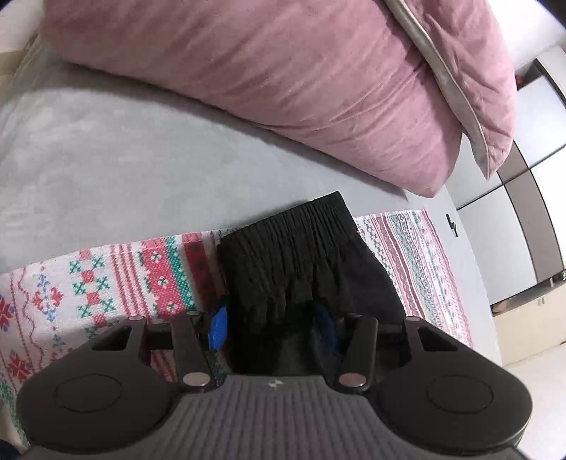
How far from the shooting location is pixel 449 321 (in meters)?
0.458

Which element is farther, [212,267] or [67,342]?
[212,267]

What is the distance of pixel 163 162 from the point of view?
0.176 metres

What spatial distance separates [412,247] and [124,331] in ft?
1.574

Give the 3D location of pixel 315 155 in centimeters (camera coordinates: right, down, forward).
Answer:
(5.0, -11.4, 33.2)

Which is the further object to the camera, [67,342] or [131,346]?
[67,342]

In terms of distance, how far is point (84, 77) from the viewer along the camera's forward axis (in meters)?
0.145

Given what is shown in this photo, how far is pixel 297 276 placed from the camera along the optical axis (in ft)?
0.580

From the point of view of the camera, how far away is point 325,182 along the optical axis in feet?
1.048

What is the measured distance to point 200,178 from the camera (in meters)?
0.195

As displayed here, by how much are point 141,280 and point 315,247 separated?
125 millimetres

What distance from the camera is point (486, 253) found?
1.529 meters

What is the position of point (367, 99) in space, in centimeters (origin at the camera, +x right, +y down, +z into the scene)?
(9.5, -15.0, 23.5)

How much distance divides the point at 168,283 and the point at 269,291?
6.3 centimetres

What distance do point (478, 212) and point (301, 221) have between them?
2.080 meters

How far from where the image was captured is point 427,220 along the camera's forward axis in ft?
1.963

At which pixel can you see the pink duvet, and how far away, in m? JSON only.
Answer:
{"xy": [269, 71], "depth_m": 0.186}

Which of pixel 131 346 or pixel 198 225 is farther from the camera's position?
pixel 198 225
